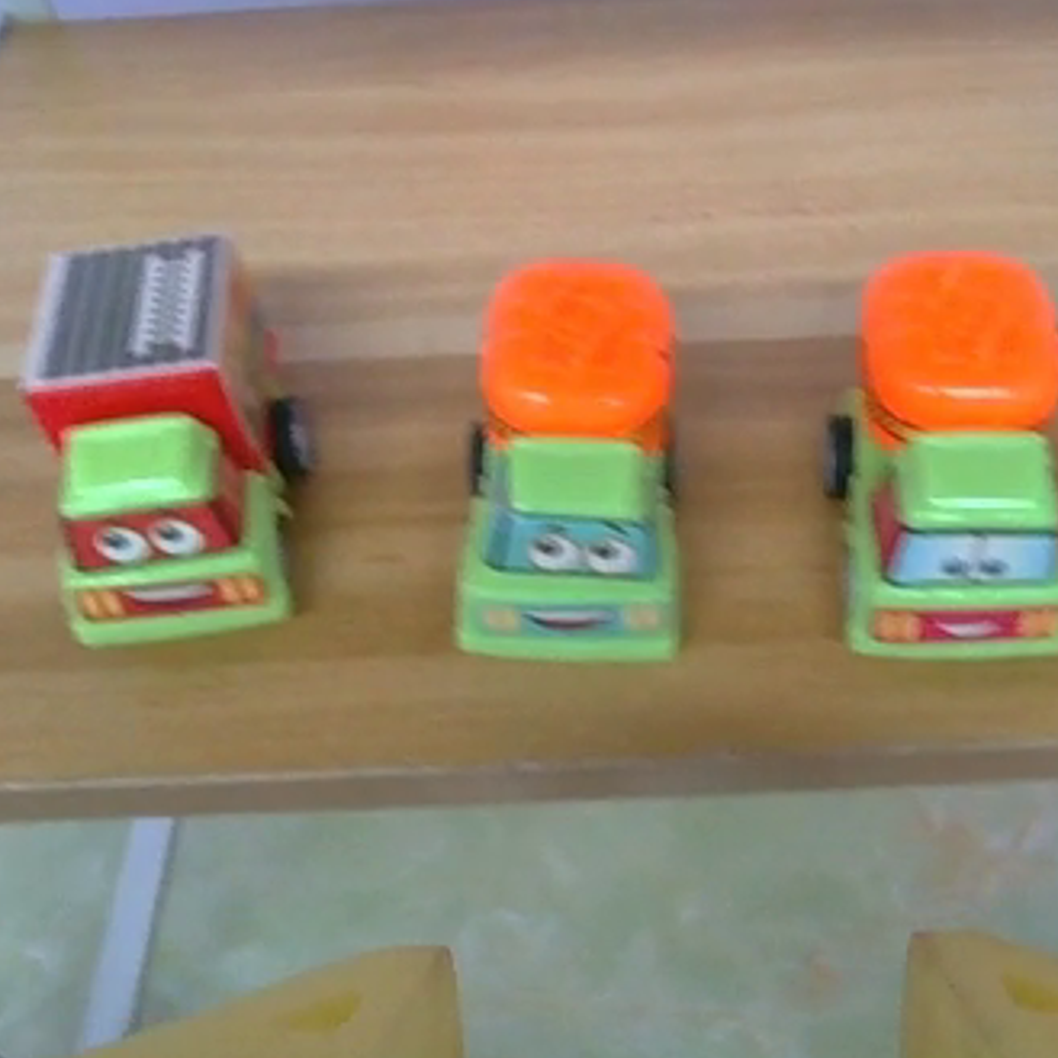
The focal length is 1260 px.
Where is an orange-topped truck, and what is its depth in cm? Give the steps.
Pixel: (940, 467)
Opposite edges: (940, 251), (952, 656)
Size in pixels = √((952 − 940)² + (656 − 251)²) = 405 px
Actual size ≈ 5.5 cm
Depth = focal length × actual size / size in pixels = 1260 × 5.5 / 405 = 17.1 cm
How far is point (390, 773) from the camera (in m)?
0.168
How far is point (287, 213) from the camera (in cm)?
24.2
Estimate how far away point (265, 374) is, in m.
0.190
